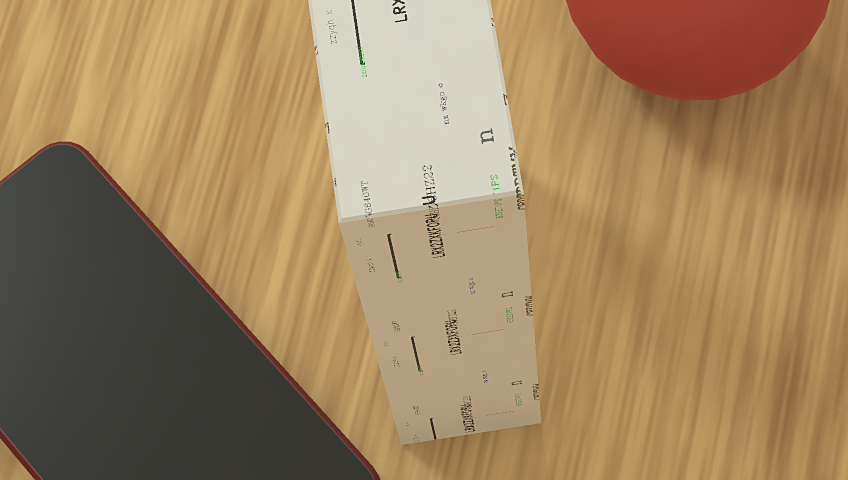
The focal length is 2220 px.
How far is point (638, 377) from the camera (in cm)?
65.6
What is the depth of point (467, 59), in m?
0.506
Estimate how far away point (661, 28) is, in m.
0.633
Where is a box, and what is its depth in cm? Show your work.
Location: (431, 209)
Opposite edges: (339, 224), (523, 199)
Apparent span = √((523 − 339)² + (224 − 199)²) = 186 px
Physical span ≈ 4.1 cm
Distance = focal length × physical span / apparent span = 2220 × 4.1 / 186 = 48.9 cm
